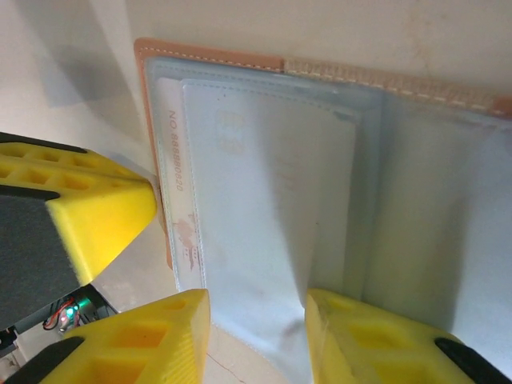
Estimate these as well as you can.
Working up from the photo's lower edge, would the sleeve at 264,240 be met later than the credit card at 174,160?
No

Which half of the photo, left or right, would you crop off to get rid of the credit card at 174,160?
Left

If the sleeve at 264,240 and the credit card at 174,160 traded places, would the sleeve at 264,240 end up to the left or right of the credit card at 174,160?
Left

